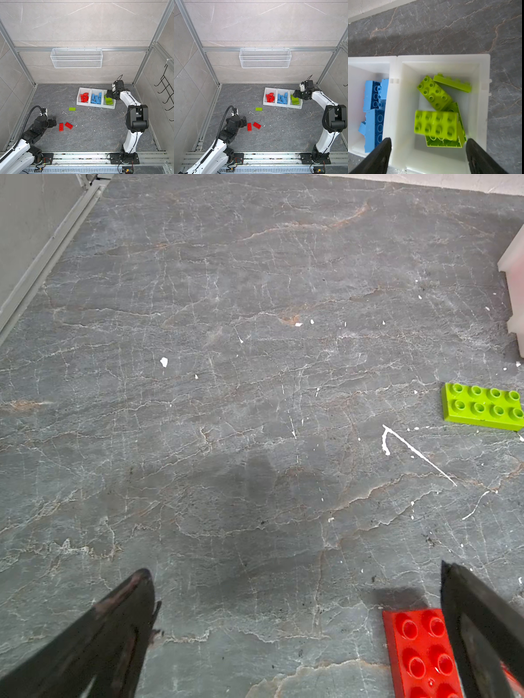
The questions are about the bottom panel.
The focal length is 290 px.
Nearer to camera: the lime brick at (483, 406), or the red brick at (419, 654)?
The closer one is the red brick.
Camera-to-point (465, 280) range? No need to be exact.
Close to 296mm.
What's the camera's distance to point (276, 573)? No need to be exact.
About 199mm from the camera.
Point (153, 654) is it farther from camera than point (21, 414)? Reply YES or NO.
NO
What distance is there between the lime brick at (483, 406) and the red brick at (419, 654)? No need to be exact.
Roughly 179mm in a straight line.
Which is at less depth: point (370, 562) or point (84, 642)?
Point (84, 642) is closest.
